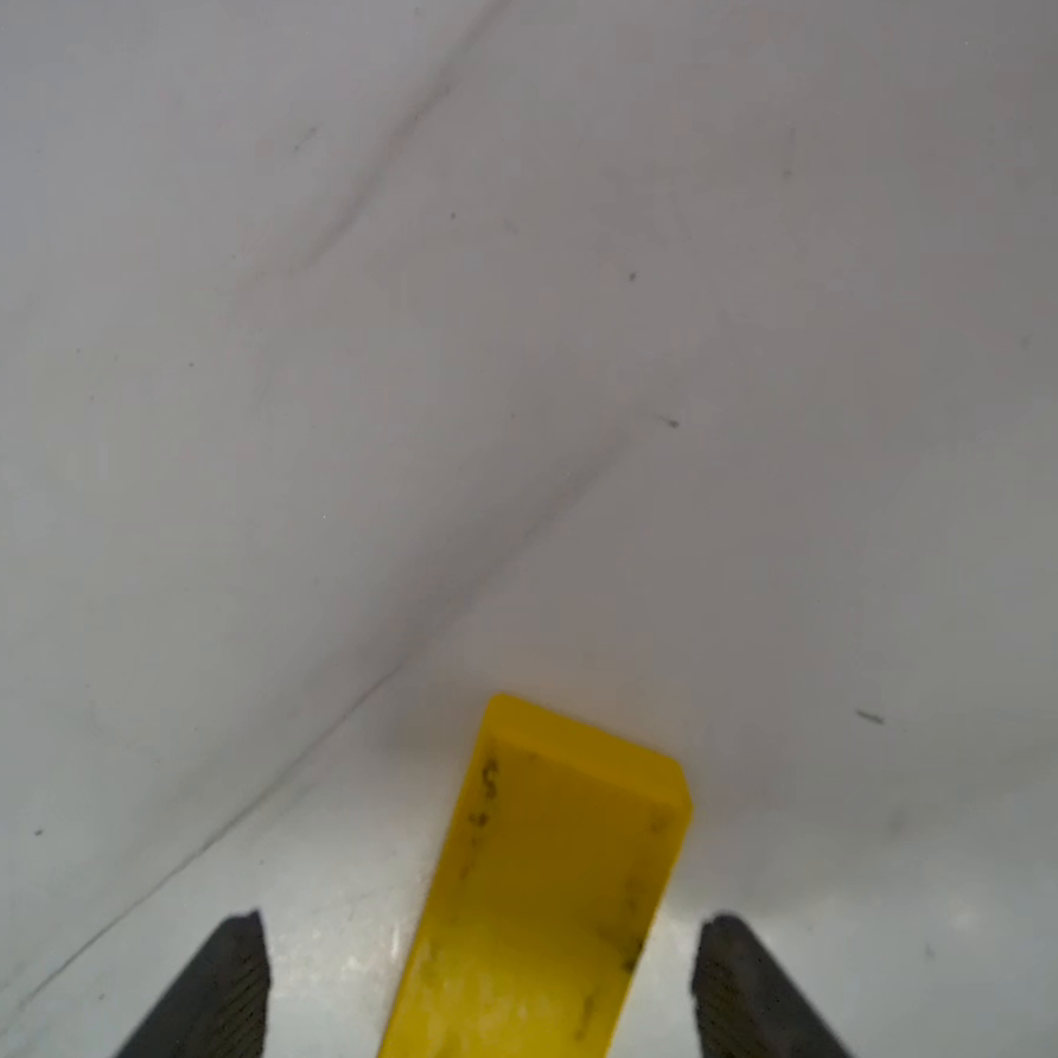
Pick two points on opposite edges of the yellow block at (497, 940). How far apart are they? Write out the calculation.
Physical size ≈ 2.8 cm
Edges: (423, 913), (626, 987)
Apparent size = √((626 - 423)² + (987 - 913)²) = 216 px
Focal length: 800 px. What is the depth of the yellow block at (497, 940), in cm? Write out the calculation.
Distance from the camera = focal length × physical size / apparent size = 800 × 2.8 / 216 = 10.4 cm
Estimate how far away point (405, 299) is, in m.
0.113
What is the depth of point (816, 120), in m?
0.104
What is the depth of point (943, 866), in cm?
11.3
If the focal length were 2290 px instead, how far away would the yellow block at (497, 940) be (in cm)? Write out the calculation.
Distance from the camera = focal length × physical size / apparent size = 2290 × 2.8 / 216 = 29.7 cm
